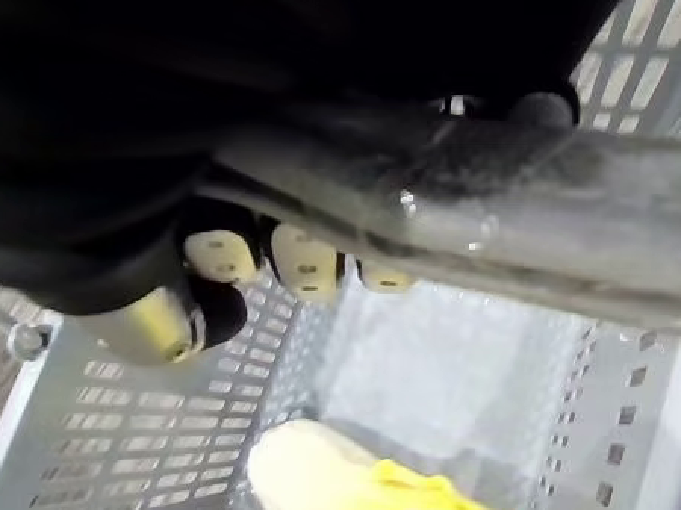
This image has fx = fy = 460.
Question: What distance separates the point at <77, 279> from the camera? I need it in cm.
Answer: 6.9 cm.

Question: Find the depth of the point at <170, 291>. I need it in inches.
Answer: 3.4 in.

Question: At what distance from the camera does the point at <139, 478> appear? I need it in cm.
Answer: 27.1 cm.

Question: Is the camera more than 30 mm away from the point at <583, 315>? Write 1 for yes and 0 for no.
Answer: 1

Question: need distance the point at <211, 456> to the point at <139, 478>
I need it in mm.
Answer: 62 mm.

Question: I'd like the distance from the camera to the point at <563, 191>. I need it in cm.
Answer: 5.7 cm.

